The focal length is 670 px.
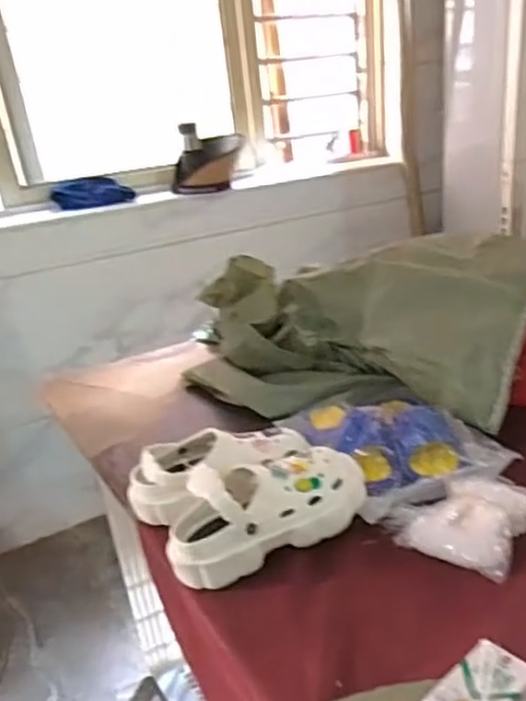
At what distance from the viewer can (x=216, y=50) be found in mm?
1833

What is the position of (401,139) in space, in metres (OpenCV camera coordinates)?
(0.404, -0.595, 1.980)

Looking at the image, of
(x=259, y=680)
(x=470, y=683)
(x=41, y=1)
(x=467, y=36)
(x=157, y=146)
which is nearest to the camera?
(x=470, y=683)

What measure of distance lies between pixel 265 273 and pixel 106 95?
83.8cm

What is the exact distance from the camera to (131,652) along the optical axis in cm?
147.1

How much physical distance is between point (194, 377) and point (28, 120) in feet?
2.76

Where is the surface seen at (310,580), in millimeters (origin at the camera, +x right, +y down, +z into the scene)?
(58, 277, 775)

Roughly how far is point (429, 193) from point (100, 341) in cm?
103.2

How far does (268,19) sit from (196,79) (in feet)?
1.08

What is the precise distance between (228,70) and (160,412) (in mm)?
1056

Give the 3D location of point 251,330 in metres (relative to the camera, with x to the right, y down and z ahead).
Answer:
(-0.017, -0.031, 1.205)

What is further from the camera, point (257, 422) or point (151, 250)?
point (151, 250)

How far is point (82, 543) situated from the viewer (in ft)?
5.72

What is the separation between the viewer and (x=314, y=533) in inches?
32.23

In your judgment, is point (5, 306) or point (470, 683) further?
point (5, 306)

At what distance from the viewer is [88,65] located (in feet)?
5.75

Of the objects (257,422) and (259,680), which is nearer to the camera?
(259,680)

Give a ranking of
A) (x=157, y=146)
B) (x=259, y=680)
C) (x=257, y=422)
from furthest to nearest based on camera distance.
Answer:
(x=157, y=146) > (x=257, y=422) > (x=259, y=680)

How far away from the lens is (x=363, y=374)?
1.15 metres

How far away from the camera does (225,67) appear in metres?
1.84

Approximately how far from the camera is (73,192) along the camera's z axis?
5.696 ft

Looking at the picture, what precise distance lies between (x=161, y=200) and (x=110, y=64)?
33.5 centimetres

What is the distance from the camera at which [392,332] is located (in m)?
1.07
